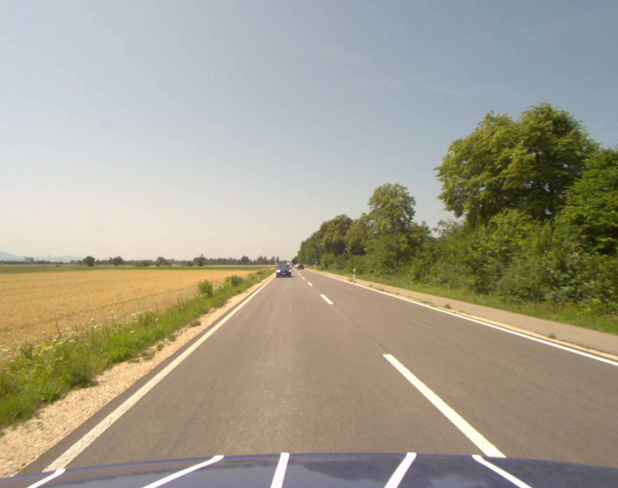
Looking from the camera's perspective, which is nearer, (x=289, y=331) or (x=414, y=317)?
(x=289, y=331)

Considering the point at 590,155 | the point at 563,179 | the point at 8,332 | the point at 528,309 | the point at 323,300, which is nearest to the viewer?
the point at 8,332

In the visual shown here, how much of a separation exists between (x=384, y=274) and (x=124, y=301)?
992 inches

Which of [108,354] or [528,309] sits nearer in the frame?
[108,354]

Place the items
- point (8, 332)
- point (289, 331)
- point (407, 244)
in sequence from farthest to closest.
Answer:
point (407, 244)
point (8, 332)
point (289, 331)

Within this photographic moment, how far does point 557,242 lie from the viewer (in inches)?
571

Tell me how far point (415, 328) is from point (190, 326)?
19.5 ft

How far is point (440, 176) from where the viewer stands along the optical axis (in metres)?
25.1

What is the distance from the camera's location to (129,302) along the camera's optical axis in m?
17.1

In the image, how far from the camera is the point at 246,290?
23.6 meters

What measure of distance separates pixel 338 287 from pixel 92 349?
18.4 m

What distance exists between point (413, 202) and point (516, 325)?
40.6 metres

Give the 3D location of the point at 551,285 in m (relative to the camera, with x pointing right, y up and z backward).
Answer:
(8.80, -1.56, -14.23)

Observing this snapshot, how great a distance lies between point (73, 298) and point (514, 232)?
2221 centimetres

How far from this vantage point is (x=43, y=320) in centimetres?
1167

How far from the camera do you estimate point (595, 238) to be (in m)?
16.6

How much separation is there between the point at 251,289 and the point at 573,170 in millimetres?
19106

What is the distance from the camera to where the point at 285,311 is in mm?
12613

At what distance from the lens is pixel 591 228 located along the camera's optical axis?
16.5 m

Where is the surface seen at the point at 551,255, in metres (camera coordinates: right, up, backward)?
(9.01, -0.51, -14.63)

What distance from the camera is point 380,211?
2008 inches

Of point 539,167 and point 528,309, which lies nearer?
point 528,309

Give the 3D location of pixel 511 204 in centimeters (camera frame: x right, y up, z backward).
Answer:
(1068, 202, -2087)
